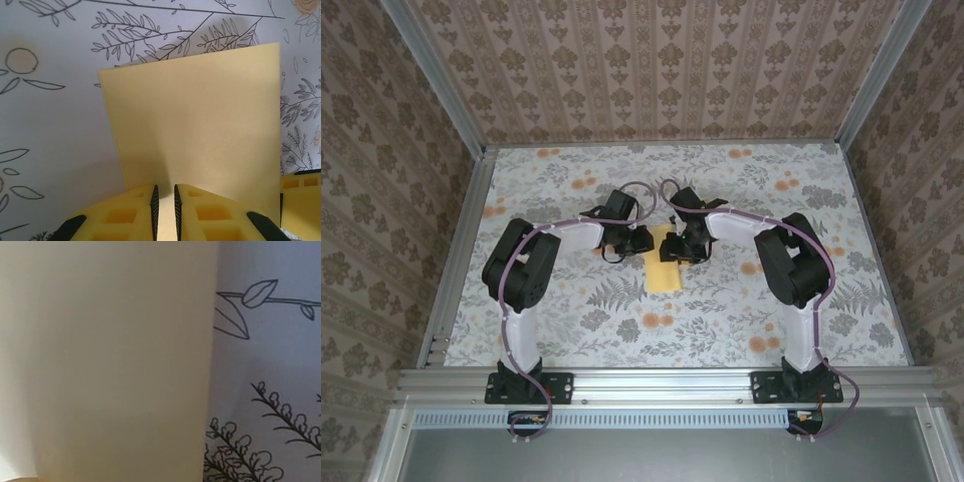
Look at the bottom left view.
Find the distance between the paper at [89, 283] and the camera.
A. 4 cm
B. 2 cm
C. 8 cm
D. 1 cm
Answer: C
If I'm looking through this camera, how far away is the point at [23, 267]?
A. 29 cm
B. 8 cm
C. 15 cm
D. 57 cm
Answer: B
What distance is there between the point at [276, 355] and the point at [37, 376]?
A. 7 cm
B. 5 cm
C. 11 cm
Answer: B
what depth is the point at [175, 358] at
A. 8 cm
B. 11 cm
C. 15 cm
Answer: A
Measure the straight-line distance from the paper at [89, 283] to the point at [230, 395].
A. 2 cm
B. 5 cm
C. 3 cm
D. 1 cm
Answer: C
